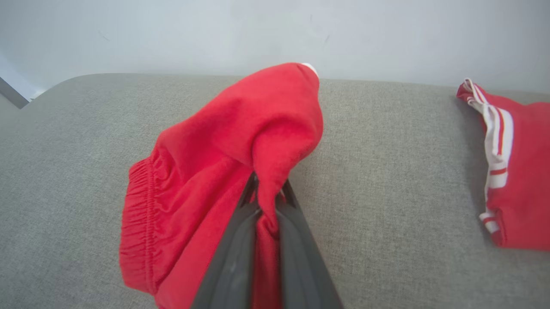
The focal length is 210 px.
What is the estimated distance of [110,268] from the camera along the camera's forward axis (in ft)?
0.356

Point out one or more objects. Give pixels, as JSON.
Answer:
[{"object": "red garment", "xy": [223, 141]}]

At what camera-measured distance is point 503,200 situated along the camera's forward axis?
11.2cm

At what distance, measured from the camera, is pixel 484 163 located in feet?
0.470

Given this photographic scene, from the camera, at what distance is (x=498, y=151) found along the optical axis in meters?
0.125

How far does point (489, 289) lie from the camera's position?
0.096 metres
